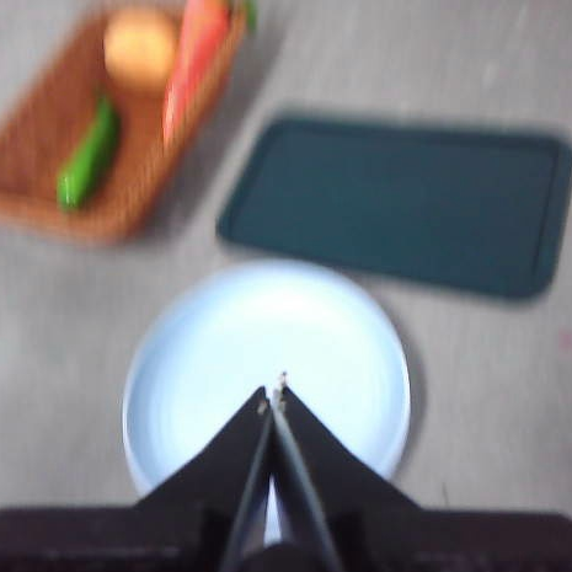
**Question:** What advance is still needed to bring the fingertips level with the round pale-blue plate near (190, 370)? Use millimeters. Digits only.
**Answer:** 270

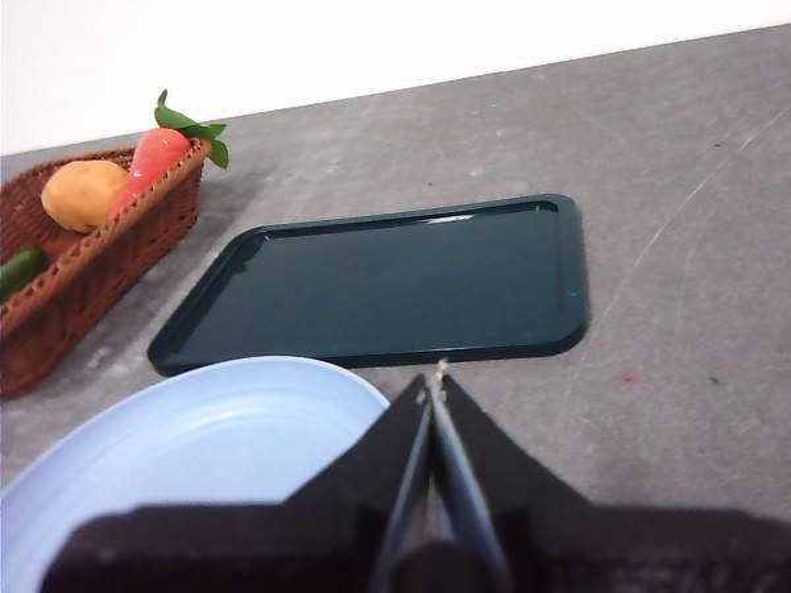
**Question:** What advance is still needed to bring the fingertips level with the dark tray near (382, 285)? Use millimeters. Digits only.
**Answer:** 251

